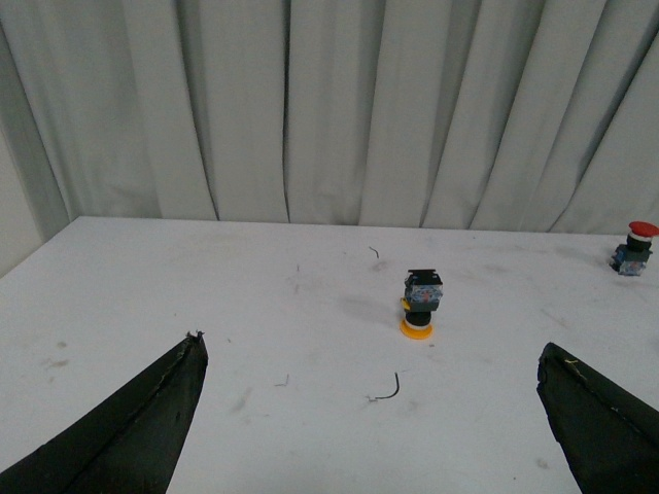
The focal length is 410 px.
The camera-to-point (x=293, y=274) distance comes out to fifty-eight centimetres.
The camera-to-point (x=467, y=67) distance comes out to fifty-four centimetres.
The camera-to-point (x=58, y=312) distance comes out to fifty centimetres.
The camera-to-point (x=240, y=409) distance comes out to thirty-nine centimetres.
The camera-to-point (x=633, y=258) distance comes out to fifty-nine centimetres.
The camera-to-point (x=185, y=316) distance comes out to fifty centimetres.
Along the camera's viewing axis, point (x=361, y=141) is sixty-two centimetres out.
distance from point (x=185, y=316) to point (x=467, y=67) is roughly forty-nine centimetres
